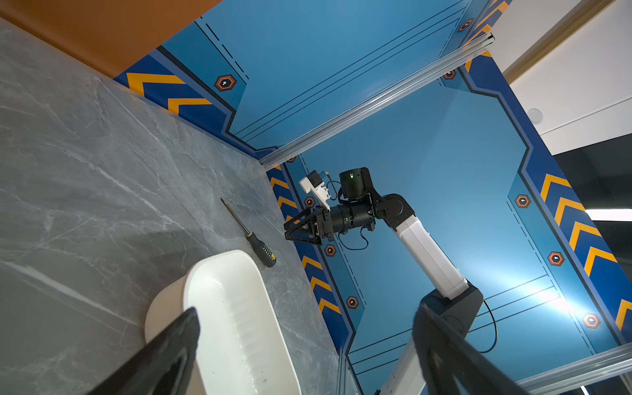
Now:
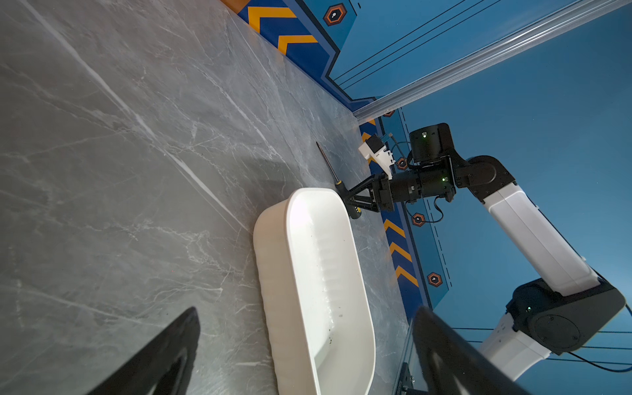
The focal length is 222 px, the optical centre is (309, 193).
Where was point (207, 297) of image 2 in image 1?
out of view
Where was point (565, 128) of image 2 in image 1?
[412, 163]
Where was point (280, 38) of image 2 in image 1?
[170, 100]
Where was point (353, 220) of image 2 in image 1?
[269, 270]
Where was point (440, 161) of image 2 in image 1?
moved
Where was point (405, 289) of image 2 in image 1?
[330, 320]
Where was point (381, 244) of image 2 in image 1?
[301, 282]
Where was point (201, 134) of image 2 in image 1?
[61, 224]
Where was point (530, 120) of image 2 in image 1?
[392, 159]
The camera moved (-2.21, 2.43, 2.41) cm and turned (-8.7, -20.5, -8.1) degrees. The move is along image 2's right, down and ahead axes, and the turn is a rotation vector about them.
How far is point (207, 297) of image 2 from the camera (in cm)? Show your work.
Match in image 1: out of view, so can't triangulate
Depth ≈ 20.4 cm
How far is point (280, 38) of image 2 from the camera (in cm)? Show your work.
Match in image 1: (170, 100)
Lens distortion: small, but non-square pixels can throw off triangulation
Depth ≈ 45.4 cm
